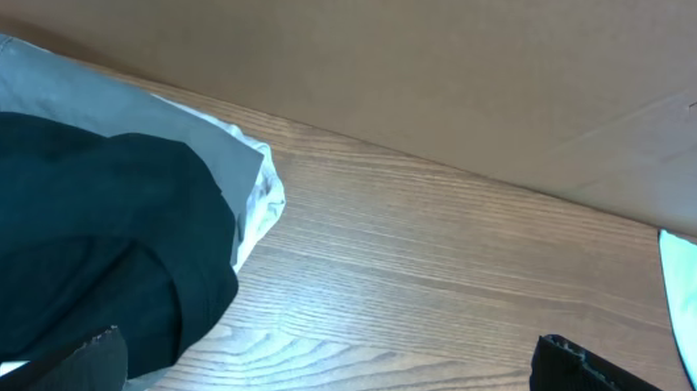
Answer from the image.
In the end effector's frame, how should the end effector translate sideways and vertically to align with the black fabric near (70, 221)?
left: 0.176 m, then down: 0.068 m

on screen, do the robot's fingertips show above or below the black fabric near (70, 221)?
below

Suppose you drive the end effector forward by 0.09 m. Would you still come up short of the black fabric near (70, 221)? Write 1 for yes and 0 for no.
1

